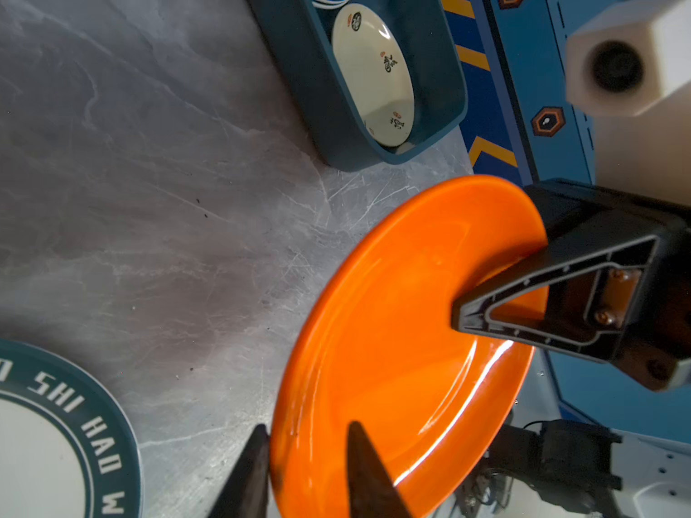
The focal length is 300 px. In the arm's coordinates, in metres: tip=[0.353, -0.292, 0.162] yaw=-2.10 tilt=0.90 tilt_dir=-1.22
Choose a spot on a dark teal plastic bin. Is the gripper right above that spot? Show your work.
Dark teal plastic bin: pixel (308, 79)
Going straight down, the gripper lands at: (303, 436)
Offset right in the picture: about 0.081 m
Offset up in the picture: about 0.229 m
Picture right, in the arm's axes = (cos(yaw), sin(yaw)) = (cos(-2.10), sin(-2.10)) = (-0.505, -0.863)
Picture up, in the arm's axes = (-sin(yaw), cos(yaw)) = (0.863, -0.505)
Move = offset right * picture right + offset up * picture up = 0.081 * (-0.505, -0.863) + 0.229 * (0.863, -0.505) = (0.157, -0.186) m
New position = tip + move = (0.353, -0.292) + (0.157, -0.186) = (0.510, -0.478) m
Distance to move = sqrt(0.157^2 + (-0.186)^2) = 0.243 m
Lined up (within 0.02 m)? 0.243 >= 0.02, so no
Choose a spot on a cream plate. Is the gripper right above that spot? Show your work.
Cream plate: pixel (374, 70)
Going straight down, the gripper lands at: (303, 436)
Offset right in the picture: about 0.208 m
Offset up in the picture: about 0.326 m
Picture right, in the arm's axes = (cos(yaw), sin(yaw)) = (cos(-2.10), sin(-2.10)) = (-0.505, -0.863)
Picture up, in the arm's axes = (-sin(yaw), cos(yaw)) = (0.863, -0.505)
Move = offset right * picture right + offset up * picture up = 0.208 * (-0.505, -0.863) + 0.326 * (0.863, -0.505) = (0.176, -0.344) m
New position = tip + move = (0.353, -0.292) + (0.176, -0.344) = (0.529, -0.636) m
Distance to move = sqrt(0.176^2 + (-0.344)^2) = 0.386 m
Lined up (within 0.02 m)? 0.386 >= 0.02, so no
